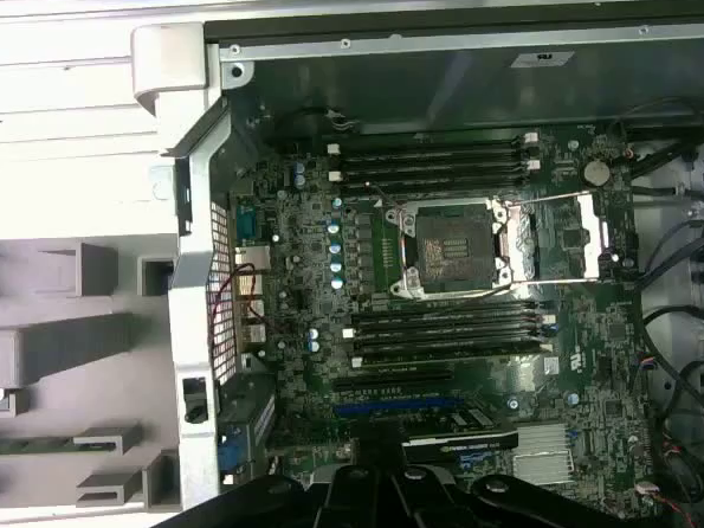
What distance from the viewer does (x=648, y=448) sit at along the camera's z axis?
0.358 meters

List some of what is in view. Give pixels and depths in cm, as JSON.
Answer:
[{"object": "socket", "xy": [451, 249], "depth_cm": 35.8}]

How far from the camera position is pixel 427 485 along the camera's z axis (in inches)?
4.38

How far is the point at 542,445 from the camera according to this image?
1.150ft

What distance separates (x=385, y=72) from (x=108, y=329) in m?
0.257

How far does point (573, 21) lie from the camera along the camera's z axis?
21.4cm

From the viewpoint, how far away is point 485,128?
36.3cm

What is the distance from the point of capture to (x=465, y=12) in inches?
8.31

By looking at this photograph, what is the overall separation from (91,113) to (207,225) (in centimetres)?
23.5

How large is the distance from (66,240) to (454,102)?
0.311 metres

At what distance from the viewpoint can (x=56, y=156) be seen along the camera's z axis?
37.3cm

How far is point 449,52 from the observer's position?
0.218 meters

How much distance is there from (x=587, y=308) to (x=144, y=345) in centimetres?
34.5

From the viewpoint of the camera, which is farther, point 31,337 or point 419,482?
point 31,337

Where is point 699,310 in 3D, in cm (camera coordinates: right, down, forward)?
(27.9, 3.7, 37.1)

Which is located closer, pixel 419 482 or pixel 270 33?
pixel 419 482

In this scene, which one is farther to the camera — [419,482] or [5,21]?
[5,21]

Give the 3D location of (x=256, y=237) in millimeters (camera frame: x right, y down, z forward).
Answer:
(-73, -20, 354)
